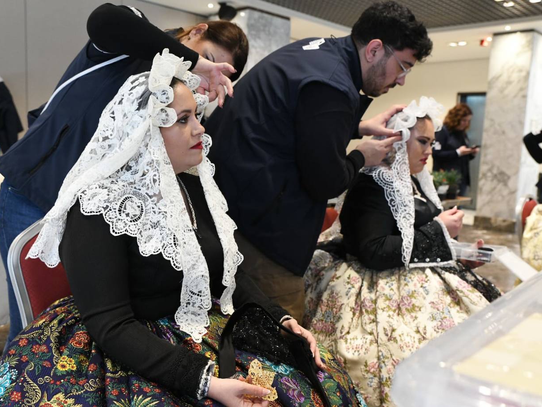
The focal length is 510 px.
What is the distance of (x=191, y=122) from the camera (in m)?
1.40

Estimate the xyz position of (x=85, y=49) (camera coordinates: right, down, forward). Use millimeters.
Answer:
(-588, -486, 1587)

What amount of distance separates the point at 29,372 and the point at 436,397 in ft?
3.01

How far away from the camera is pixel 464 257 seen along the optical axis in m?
2.09

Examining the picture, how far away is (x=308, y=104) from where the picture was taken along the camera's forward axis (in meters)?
1.66

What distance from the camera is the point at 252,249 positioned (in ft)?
6.02

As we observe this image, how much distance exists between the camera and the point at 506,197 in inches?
283

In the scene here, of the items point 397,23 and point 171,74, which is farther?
point 397,23

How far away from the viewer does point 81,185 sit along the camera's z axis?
1.26 metres

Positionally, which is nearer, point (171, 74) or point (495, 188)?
point (171, 74)

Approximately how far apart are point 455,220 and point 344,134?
0.71 meters

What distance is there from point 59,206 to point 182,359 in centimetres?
48

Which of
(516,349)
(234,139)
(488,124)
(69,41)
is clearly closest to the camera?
(516,349)

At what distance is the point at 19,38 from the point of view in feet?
16.8

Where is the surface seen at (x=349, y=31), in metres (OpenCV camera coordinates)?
(1.16, -2.56, 7.55)

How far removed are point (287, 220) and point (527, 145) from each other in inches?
158

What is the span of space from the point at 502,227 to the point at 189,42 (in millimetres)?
6502

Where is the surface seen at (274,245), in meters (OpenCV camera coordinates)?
(0.01, 0.15, 1.82)

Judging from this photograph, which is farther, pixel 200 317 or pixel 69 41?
pixel 69 41

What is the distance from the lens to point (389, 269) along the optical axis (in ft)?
6.66

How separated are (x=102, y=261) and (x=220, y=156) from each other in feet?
2.32

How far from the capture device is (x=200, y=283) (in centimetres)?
136

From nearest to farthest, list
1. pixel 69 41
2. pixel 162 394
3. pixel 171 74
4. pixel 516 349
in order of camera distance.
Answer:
pixel 516 349
pixel 162 394
pixel 171 74
pixel 69 41
